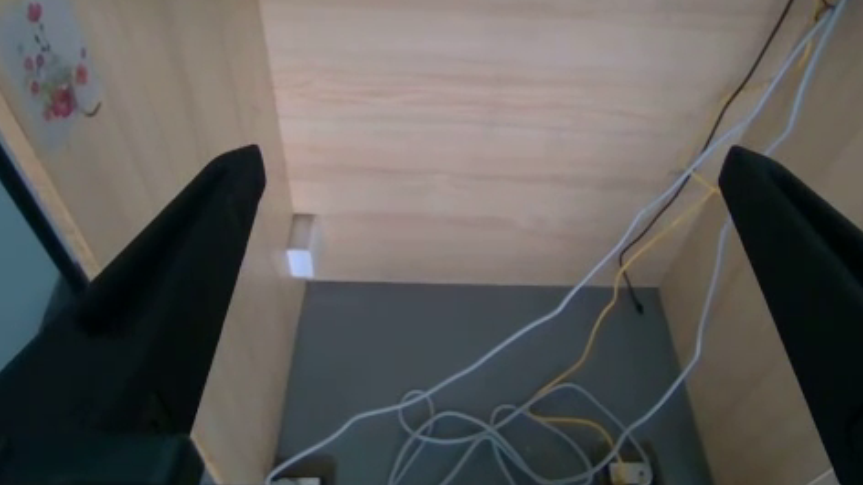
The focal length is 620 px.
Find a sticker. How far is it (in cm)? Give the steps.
Location: (41, 43)
Edges: (23, 1), (72, 125)
Span in pixels = sqrt((72 - 23)^2 + (125 - 1)^2) = 133 px
Physical span: about 7.5 cm
Distance from the camera = focal length * physical span / span in pixels = 620 * 7.5 / 133 = 35.0 cm
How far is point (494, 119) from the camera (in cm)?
98.3
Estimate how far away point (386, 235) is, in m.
1.17
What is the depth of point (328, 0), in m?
0.82
